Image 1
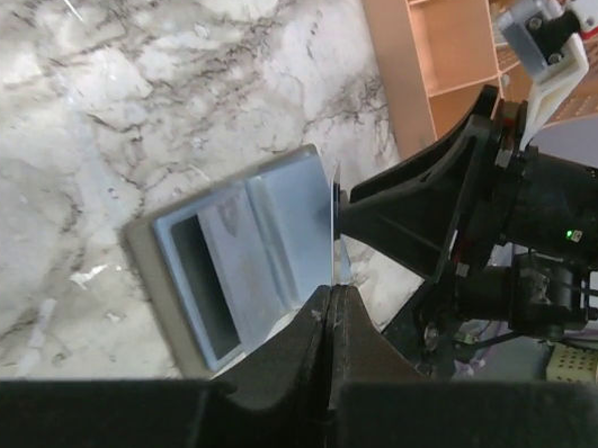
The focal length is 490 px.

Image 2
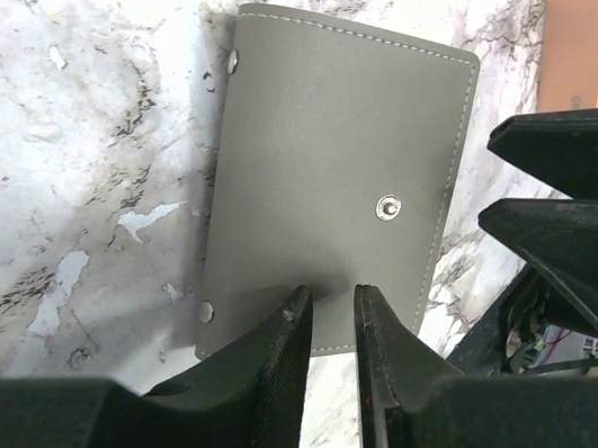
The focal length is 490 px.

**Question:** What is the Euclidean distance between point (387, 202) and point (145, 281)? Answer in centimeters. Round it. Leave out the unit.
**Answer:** 7

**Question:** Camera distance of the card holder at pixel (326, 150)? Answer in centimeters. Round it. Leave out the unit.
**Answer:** 14

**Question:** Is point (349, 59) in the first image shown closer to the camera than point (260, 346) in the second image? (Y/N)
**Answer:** N

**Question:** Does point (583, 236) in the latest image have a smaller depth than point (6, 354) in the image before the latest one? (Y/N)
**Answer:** Y

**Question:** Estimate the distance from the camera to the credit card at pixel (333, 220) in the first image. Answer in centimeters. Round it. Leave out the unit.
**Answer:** 33

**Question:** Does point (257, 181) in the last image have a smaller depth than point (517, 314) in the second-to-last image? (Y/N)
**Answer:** Y

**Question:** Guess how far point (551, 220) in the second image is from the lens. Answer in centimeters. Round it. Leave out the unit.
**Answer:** 13

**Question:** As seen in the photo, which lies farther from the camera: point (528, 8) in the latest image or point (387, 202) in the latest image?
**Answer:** point (528, 8) in the latest image

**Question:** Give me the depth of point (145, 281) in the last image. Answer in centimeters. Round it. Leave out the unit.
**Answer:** 14

